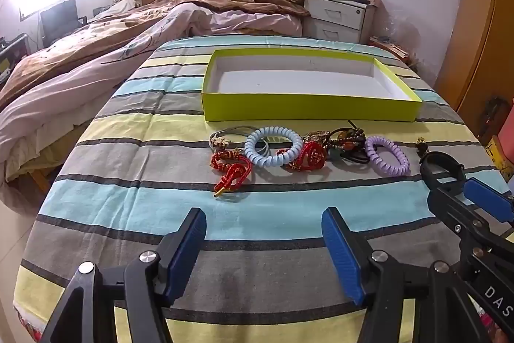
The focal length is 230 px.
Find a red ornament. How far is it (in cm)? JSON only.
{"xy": [308, 158], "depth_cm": 19.2}
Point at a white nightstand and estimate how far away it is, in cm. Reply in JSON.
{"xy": [338, 17], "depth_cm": 113.5}
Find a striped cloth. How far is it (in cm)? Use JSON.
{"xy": [139, 200], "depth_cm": 16.1}
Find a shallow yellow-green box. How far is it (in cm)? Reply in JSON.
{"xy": [304, 107], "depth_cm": 23.6}
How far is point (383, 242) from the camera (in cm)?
14.4
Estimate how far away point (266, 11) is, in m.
1.10
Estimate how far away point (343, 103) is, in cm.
23.7
